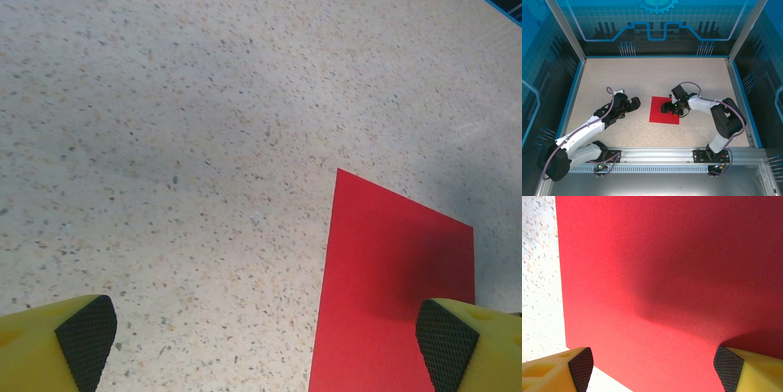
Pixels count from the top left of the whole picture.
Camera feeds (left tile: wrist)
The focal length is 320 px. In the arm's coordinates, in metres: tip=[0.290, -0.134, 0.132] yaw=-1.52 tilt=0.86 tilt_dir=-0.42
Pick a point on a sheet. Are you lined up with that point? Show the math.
Sheet: pixel (391, 278)
Where the gripper would land if it went straight down: (174, 296)
Error right in the picture ≈ 0.187 m
Error up in the picture ≈ 0.014 m
Picture right, in the arm's axes = (cos(yaw), sin(yaw)) = (cos(-1.52), sin(-1.52)) = (0.051, -0.999)
Picture up, in the arm's axes = (-sin(yaw), cos(yaw)) = (0.999, 0.051)
Move = error right · picture right + error up · picture up = 0.187 · (0.051, -0.999) + 0.014 · (0.999, 0.051) = (0.024, -0.186) m
Target = tip + move = (0.290, -0.134) + (0.024, -0.186) = (0.314, -0.320) m
Length of the move = √(0.024² + (-0.186)²) = 0.188 m
Lined up (within 0.02 m)? 0.188 ≥ 0.02, so no
